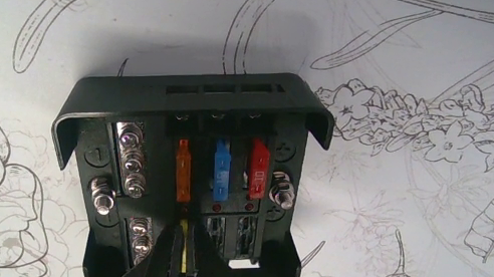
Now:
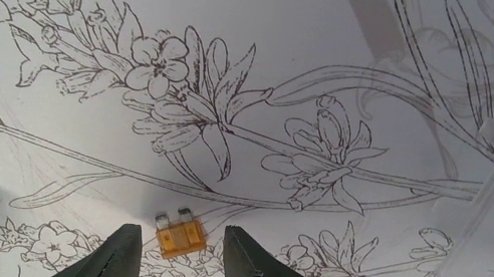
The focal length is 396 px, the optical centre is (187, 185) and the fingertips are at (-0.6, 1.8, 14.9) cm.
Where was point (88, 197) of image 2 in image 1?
[398, 45]
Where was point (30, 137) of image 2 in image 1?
out of view
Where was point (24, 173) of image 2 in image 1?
[335, 25]
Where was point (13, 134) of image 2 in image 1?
out of view
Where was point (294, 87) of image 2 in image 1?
out of view
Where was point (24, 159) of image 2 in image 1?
[339, 8]
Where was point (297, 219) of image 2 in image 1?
out of view
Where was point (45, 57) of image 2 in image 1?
out of view
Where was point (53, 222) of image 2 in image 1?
[352, 81]
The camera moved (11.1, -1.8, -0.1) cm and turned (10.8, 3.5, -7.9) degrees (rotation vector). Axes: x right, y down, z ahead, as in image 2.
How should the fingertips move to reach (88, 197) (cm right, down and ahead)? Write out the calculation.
Same point in image 1: (398, 45)
Lens distortion: small
With the camera's turn undone = (398, 45) rotated by (-10.8, -3.5, 7.9) degrees = (371, 153)
Parallax in x = 371 − 88 = 283 px
Pixels from centre = 371 − 187 = 184 px
Depth = (focal length × move right − pixels from centre × move ahead) / parallax = (396 × 11.1 − 184 × (-0.1)) / 283 = (4395.6 − (-18.4)) / 283 = 4414 / 283 = 15.6 cm
Right of the camera = (x − centre x) × depth / focal length = (88 − 187) × 15.6 / 396 = -3.9 cm
Down from the camera = (y − centre y) × depth / focal length = (197 − 185) × 15.6 / 396 = 0.5 cm
Offset = (right, down, depth) − fingertips = (-3.9, 0.5, 15.6) − (-0.6, 1.8, 14.9) = (-3.3, -1.3, 0.7) cm
Is that point where the fingertips would close? maybe
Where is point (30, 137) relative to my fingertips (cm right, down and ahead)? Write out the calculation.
Same point in image 1: out of view, so can't triangulate
Depth by eye ≈ 14.5 cm
Right of the camera = (x − centre x) × depth / focal length = (30 − 187) × 14.5 / 396 = -5.7 cm
Down from the camera = (y − centre y) × depth / focal length = (137 − 185) × 14.5 / 396 = -1.8 cm
Offset = (right, down, depth) − fingertips = (-5.7, -1.8, 14.5) − (-0.6, 1.8, 14.9) = (-5.1, -3.6, -0.4) cm
Is that point where the fingertips would close? no
